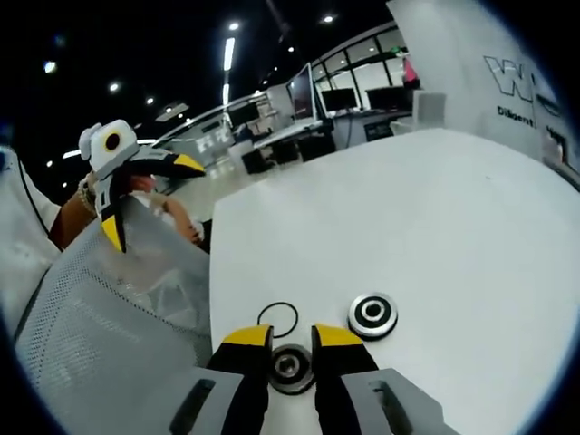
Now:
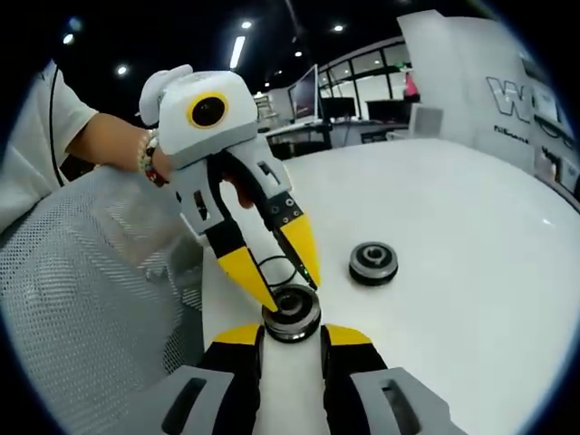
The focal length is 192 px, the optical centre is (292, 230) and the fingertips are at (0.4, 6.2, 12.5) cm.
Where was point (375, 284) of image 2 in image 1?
[375, 339]
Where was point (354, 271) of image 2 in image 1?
[353, 330]
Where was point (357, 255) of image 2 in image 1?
[355, 312]
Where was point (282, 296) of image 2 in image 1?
[281, 358]
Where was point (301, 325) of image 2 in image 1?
[299, 385]
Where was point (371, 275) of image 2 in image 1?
[370, 333]
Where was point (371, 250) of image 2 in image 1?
[369, 306]
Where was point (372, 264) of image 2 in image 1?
[371, 323]
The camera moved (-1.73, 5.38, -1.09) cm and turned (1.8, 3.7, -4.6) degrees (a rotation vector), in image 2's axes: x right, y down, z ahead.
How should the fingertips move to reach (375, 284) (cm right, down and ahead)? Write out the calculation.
Same point in image 1: (375, 339)
Lens distortion: too large to triangulate
Depth ≈ 13.9 cm
Right of the camera ≈ 6.6 cm
Down from the camera ≈ 4.3 cm
From the fingertips = (right, down, depth) − fingertips = (6.6, 4.3, 13.9) − (0.4, 6.2, 12.5) = (6.2, -1.9, 1.4) cm
If I closed now, would that point be between the fingertips? no
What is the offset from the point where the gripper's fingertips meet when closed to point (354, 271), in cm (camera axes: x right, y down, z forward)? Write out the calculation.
Same point in image 1: (353, 330)
Lens distortion: too large to triangulate
Depth ≈ 14.8 cm
Right of the camera ≈ 5.1 cm
Down from the camera ≈ 3.3 cm
From the fingertips = (right, down, depth) − fingertips = (5.1, 3.3, 14.8) − (0.4, 6.2, 12.5) = (4.7, -2.9, 2.3) cm
If I closed now, would that point be between the fingertips? no
